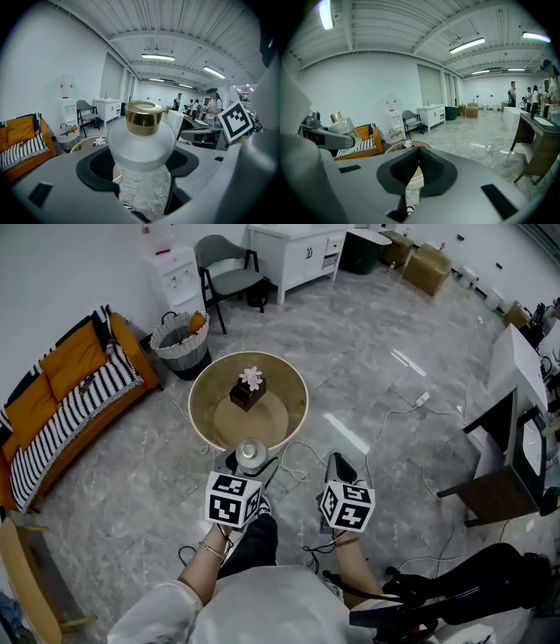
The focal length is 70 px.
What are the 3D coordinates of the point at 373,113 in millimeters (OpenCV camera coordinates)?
(-1215, -9, 1525)

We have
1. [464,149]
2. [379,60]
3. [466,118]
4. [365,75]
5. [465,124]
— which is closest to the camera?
[464,149]

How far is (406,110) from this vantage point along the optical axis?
2.075 m

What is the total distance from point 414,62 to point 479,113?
4.403 m

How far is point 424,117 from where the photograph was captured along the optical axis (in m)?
2.151

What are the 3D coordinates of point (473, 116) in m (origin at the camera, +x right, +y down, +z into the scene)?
(2.695, 0.137, 2.811)

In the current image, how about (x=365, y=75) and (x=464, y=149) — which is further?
(x=365, y=75)

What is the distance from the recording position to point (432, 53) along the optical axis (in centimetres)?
207.5

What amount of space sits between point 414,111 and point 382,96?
3.660 feet

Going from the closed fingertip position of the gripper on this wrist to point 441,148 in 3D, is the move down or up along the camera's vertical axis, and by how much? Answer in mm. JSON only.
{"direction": "down", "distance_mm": 699}

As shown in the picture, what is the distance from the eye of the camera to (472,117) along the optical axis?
112.29 inches

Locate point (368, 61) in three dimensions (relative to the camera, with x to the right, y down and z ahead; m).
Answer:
(-1.407, -1.431, 1.256)

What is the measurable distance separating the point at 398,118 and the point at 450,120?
239.2 cm

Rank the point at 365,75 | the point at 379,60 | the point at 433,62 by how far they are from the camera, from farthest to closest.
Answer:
1. the point at 433,62
2. the point at 379,60
3. the point at 365,75

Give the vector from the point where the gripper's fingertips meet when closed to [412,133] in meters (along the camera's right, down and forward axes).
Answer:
(-0.232, 0.619, 2.076)

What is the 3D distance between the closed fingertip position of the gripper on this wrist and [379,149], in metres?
1.394

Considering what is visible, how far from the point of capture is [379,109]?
160.7 centimetres

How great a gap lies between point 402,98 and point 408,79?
2.259 feet

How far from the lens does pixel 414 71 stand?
2115 millimetres

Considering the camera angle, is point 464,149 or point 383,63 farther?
point 383,63

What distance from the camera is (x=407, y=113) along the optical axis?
6.759 ft

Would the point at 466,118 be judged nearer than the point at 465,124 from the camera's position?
No

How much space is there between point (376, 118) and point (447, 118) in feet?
9.448

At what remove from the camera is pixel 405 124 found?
1725 mm

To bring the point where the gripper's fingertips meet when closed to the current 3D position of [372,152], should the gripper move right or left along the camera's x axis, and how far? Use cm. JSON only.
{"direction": "left", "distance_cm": 88.7}

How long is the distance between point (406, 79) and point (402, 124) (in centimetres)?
144.9

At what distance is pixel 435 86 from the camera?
10.036 feet
